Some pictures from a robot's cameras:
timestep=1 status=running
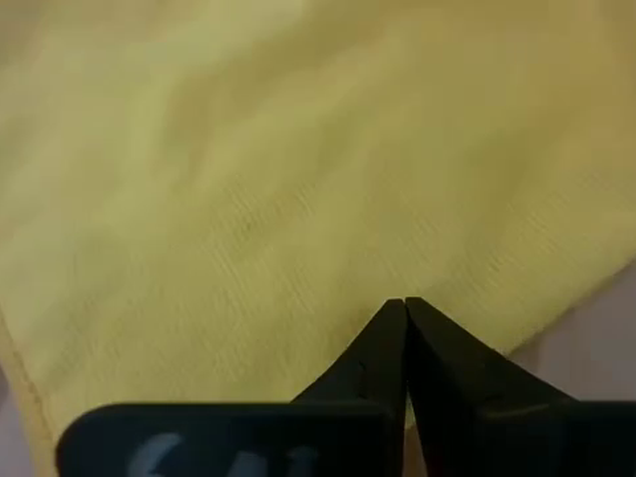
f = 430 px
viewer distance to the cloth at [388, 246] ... 11.5 centimetres
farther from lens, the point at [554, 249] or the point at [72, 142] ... the point at [72, 142]
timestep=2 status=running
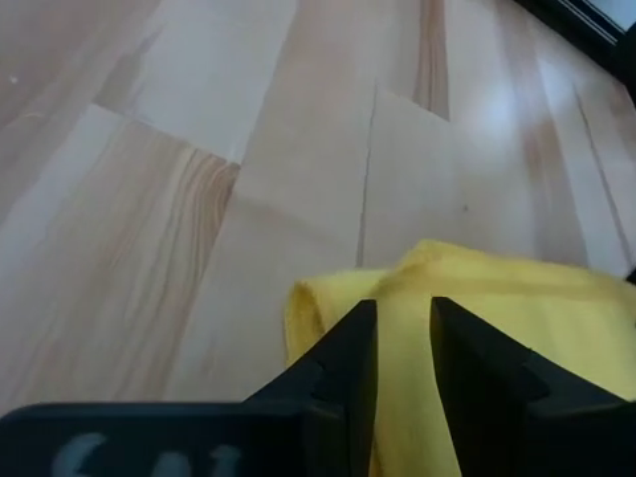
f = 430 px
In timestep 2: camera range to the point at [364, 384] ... 7.2 centimetres
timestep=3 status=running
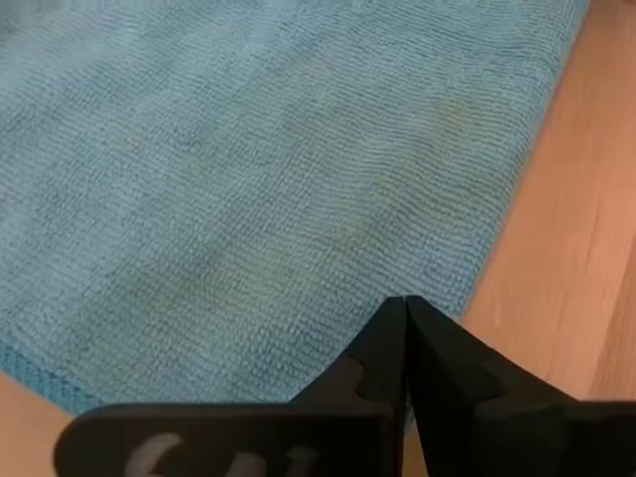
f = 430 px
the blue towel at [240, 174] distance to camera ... 12.0 centimetres
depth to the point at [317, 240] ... 11.0 centimetres
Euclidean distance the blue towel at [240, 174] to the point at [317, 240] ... 2.9 centimetres
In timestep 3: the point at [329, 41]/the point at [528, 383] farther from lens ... the point at [329, 41]
